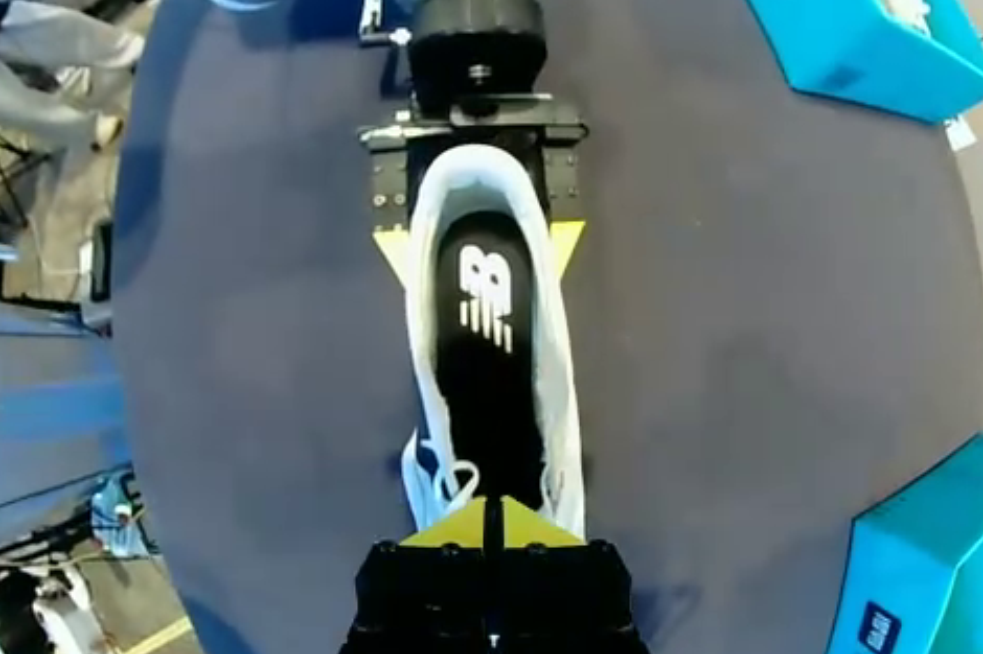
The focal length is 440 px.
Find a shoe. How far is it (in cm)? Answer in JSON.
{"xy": [488, 324], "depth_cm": 24.9}
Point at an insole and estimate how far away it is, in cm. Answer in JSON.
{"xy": [482, 268], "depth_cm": 24.8}
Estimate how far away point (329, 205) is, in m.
0.288
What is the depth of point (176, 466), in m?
0.285
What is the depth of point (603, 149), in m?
0.290
